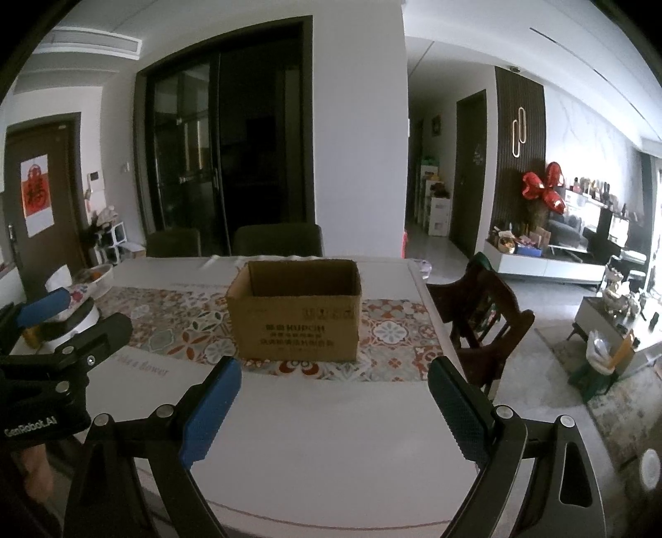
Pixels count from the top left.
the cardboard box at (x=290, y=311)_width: 22.3 centimetres.
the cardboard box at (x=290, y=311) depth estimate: 40.8 centimetres.
